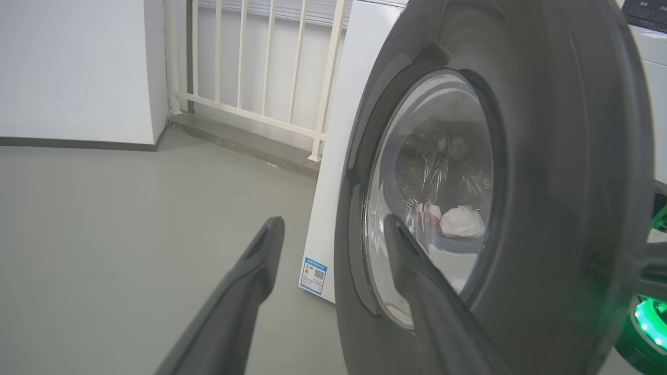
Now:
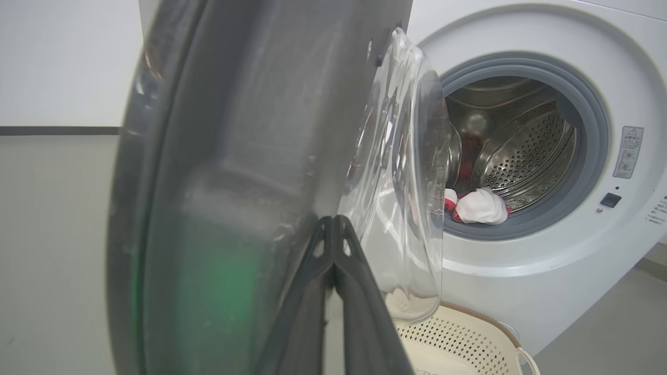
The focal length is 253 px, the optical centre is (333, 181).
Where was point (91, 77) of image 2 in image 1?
[87, 95]
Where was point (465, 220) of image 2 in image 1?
[447, 234]
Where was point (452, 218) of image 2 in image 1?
[436, 231]
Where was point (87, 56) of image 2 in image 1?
[85, 75]
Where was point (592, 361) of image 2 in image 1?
out of view
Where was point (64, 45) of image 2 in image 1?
[63, 63]
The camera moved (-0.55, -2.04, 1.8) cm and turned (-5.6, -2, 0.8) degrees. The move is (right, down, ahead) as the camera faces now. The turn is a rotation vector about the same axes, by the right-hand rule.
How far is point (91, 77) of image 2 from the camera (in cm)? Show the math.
In image 1: (87, 95)
Lens distortion: too large to triangulate
Estimated depth ≈ 119.1 cm
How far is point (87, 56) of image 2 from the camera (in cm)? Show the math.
In image 1: (85, 75)
Lens distortion: too large to triangulate
Estimated depth ≈ 114.2 cm
